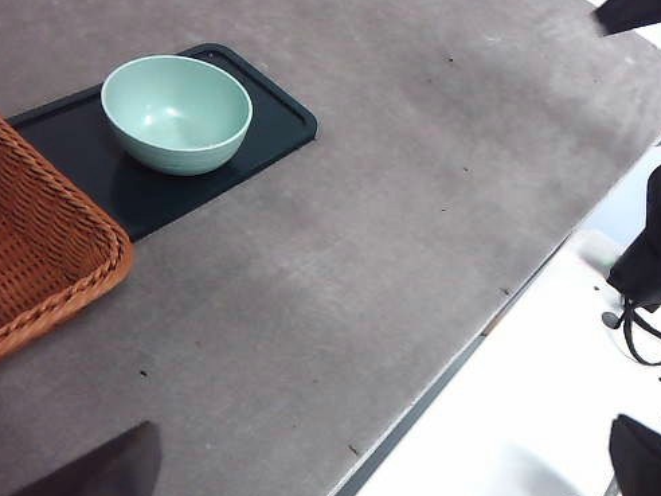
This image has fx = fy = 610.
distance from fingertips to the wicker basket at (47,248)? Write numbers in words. forty-two centimetres
